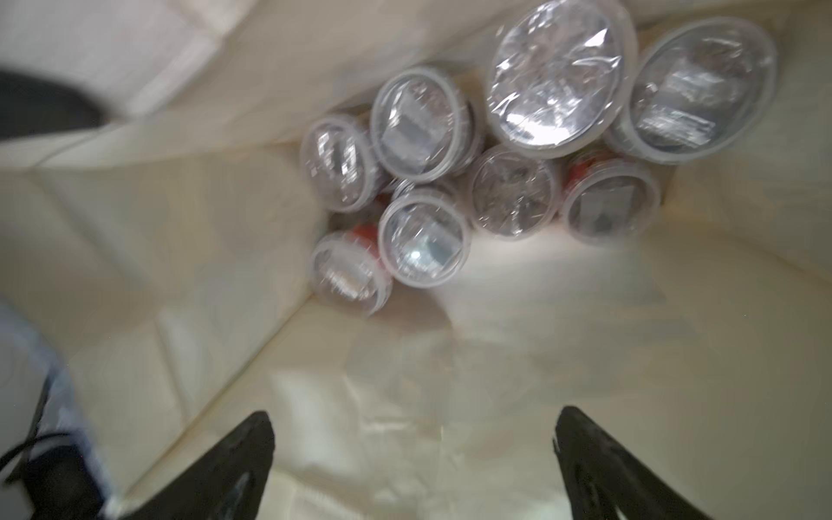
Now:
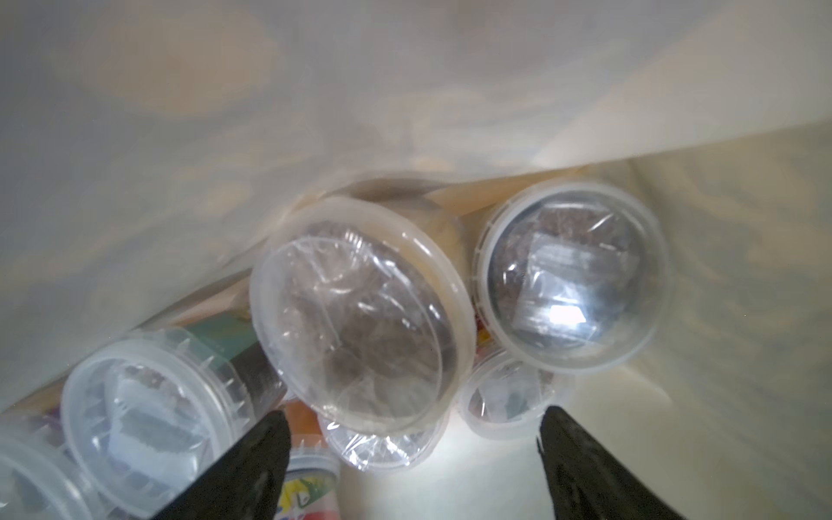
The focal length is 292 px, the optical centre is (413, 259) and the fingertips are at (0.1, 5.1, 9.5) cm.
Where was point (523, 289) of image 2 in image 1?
[654, 100]
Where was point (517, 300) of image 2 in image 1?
[647, 106]
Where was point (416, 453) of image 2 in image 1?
[520, 230]
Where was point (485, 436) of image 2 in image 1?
[577, 239]
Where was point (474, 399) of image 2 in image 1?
[574, 206]
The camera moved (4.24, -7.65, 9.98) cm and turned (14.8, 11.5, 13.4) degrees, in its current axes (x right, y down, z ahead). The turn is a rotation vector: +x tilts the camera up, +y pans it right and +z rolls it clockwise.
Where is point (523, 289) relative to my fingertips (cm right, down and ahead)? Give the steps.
Match in image 1: (654, 100)
Lens distortion: small, but non-square pixels can throw off triangulation
Estimated depth ≈ 12.2 cm
Right of the camera = (x − centre x) × depth / focal length = (523 − 413) × 12.2 / 292 = 4.6 cm
Down from the camera = (y − centre y) × depth / focal length = (289 − 259) × 12.2 / 292 = 1.3 cm
Offset = (right, down, depth) − fingertips = (4.6, 1.3, 12.2) − (0.1, 5.1, 9.5) = (4.5, -3.8, 2.7) cm
Is that point where the fingertips would close? no
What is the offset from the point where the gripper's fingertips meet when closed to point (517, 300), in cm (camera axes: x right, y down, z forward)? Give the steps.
Match in image 1: (647, 106)
Lens distortion: small, but non-square pixels can throw off triangulation
Estimated depth ≈ 12.2 cm
Right of the camera = (x − centre x) × depth / focal length = (517 − 413) × 12.2 / 292 = 4.3 cm
Down from the camera = (y − centre y) × depth / focal length = (300 − 259) × 12.2 / 292 = 1.7 cm
Offset = (right, down, depth) − fingertips = (4.3, 1.7, 12.2) − (0.1, 5.1, 9.5) = (4.2, -3.4, 2.7) cm
Is that point where the fingertips would close? no
